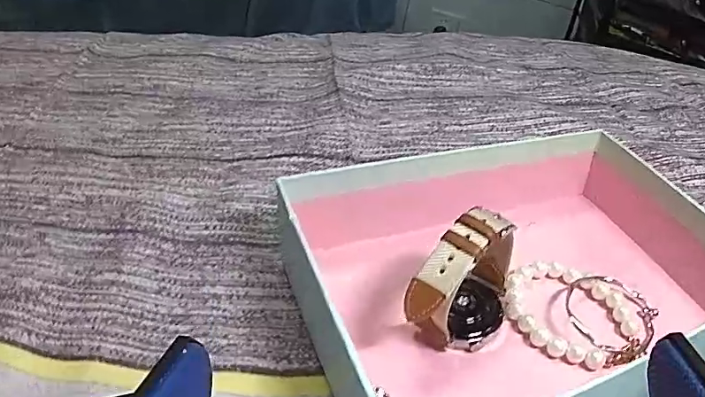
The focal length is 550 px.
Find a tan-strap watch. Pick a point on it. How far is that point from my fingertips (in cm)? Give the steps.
Where the fingertips would meet: at (425, 323), depth ≈ 13.1 cm
Tan-strap watch: at (474, 246), depth ≈ 21.1 cm
Ahead = object depth - fingertip depth = 21.1 - 13.1 = 8.0 cm
Right of the fingertips ≈ 1.9 cm
Down from the fingertips ≈ -0.9 cm
Total distance = √(ahead² + right² + down²) = √(8.0² + 1.9² + (-0.9)²) = 8.3 cm
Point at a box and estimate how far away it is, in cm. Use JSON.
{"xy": [376, 206], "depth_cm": 27.6}
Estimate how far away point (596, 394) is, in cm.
17.0
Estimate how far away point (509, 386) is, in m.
0.221
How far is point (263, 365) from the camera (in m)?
0.212
